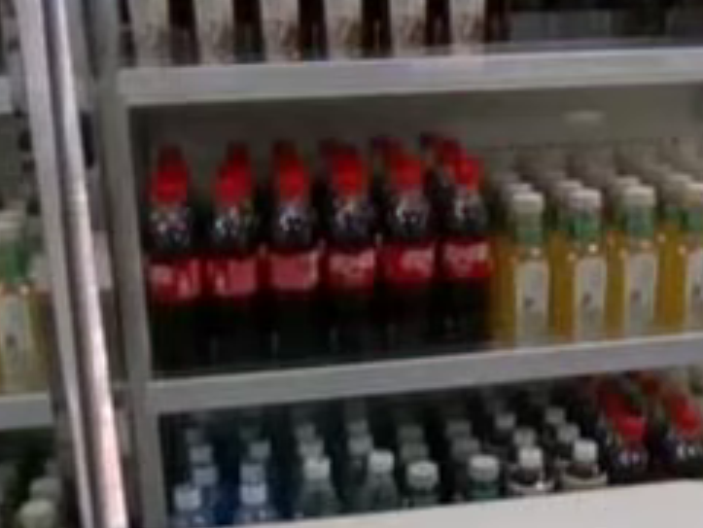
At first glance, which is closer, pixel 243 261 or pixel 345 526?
pixel 345 526

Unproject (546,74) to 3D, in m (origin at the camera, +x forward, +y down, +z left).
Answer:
(1.158, -0.221, -0.231)

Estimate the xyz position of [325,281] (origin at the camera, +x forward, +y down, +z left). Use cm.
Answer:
(118.1, 2.3, 3.1)

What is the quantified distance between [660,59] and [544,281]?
297mm

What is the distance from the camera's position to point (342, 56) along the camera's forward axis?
116.0 centimetres

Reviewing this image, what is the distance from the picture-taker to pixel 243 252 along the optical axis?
3.791 feet

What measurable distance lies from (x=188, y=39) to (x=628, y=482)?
77.6 centimetres

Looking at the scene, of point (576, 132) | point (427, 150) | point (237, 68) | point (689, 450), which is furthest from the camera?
point (576, 132)

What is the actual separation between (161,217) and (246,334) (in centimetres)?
17.1

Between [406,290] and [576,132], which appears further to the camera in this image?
[576,132]

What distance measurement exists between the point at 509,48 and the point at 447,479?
554mm

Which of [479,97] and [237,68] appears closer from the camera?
[237,68]

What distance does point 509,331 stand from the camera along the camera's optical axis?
120.7cm

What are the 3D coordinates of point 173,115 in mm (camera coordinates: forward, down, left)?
(1413, -209, 252)

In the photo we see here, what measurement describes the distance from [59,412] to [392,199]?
0.454 meters

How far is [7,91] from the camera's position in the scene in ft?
3.560

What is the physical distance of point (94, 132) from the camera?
1106 millimetres

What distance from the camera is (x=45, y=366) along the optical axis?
1132 mm

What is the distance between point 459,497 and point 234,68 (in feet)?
1.968

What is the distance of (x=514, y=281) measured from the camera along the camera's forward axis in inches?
46.89

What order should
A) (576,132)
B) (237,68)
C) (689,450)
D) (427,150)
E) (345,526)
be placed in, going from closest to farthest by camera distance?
1. (345,526)
2. (237,68)
3. (689,450)
4. (427,150)
5. (576,132)

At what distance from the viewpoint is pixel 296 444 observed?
4.234ft

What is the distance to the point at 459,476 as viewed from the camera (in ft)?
4.071
